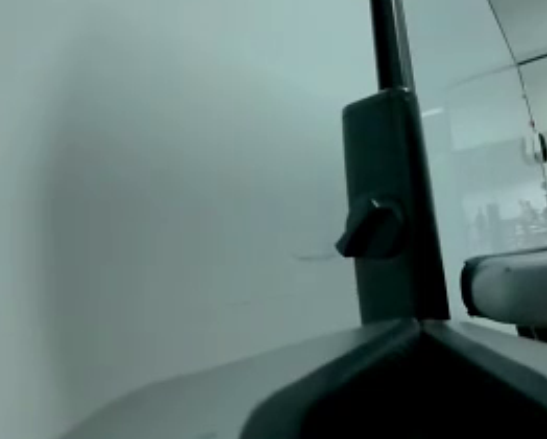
Say whether the point at column 347, row 34 is located less than 50 centimeters from the camera that shot this. (yes/no) -> no
What distance is the post at column 387, row 226 from the camera at in centimeters? Roughly is fine. Leave out the unit. -> 12
Where along the depth axis is the point at column 251, row 203, counting from the camera in centimeters? Roughly is fine. Leave out the unit. -> 59
The point at column 274, row 164 vs the point at column 143, row 216: is the first one farther from the camera? (yes/no) -> yes
